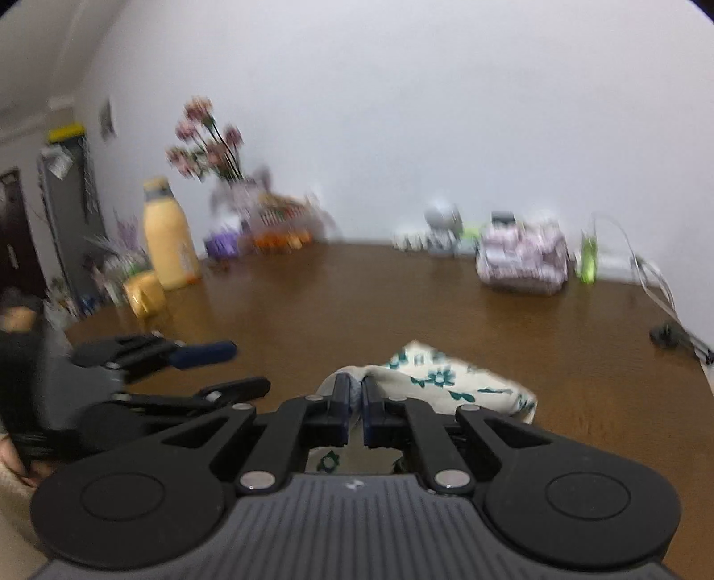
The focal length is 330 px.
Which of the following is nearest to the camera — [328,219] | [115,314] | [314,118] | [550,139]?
[550,139]

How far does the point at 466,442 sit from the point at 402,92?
2.998 feet

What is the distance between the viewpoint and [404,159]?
2.780ft

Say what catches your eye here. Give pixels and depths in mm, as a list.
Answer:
- orange bottle (168,241): 862 mm
- brown table (402,295): 648 mm
- yellow cup (143,295): 719 mm
- folded pink-patterned cloth (522,254): 527 mm
- green bottle (587,259): 593 mm

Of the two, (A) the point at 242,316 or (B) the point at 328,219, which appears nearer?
(A) the point at 242,316

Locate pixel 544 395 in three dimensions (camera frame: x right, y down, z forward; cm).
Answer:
(22.4, 10.6, 35.2)

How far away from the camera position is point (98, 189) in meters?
2.36

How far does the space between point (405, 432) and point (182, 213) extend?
103.2cm

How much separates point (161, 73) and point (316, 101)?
117.4 centimetres

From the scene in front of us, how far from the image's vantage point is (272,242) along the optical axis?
1070 millimetres

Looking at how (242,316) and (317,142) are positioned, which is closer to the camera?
(242,316)

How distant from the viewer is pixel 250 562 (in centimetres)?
3.6

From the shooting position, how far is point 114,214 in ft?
7.42

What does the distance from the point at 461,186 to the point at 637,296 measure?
511 millimetres

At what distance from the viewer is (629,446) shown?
0.25 meters

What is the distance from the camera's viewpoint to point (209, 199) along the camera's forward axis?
55.54 inches

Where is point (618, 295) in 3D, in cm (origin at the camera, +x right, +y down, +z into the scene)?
(53.1, -2.6, 53.6)

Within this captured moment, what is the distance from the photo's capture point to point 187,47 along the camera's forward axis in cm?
106.3
